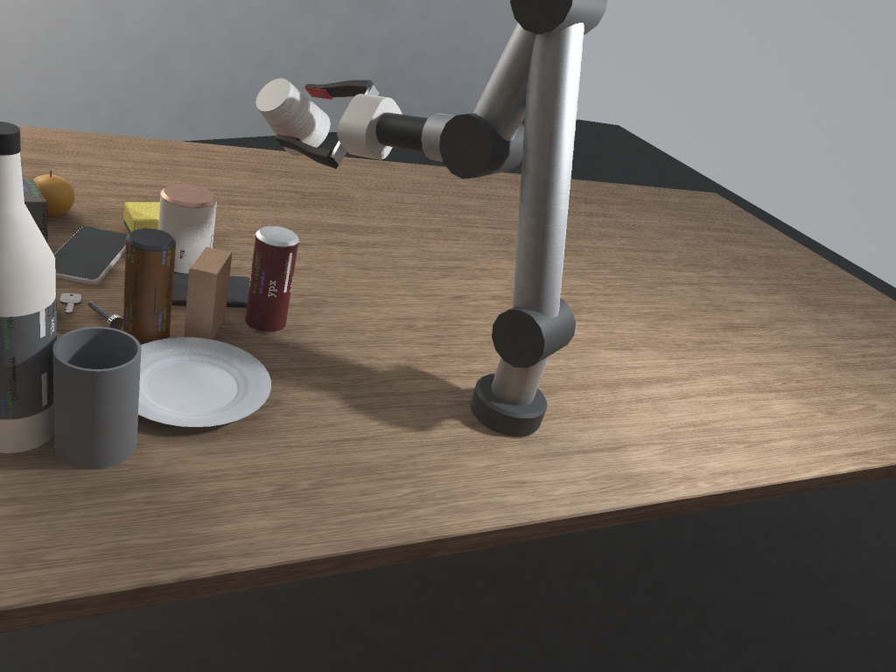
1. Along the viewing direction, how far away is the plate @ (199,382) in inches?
33.8
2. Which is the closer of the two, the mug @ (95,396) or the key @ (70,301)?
mug
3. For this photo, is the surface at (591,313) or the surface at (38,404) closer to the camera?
surface at (38,404)
